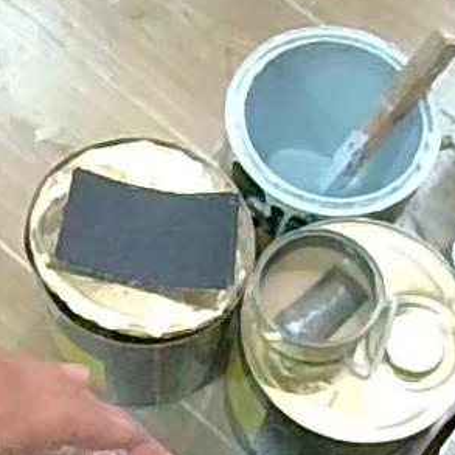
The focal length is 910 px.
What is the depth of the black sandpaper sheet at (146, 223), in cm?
64.5
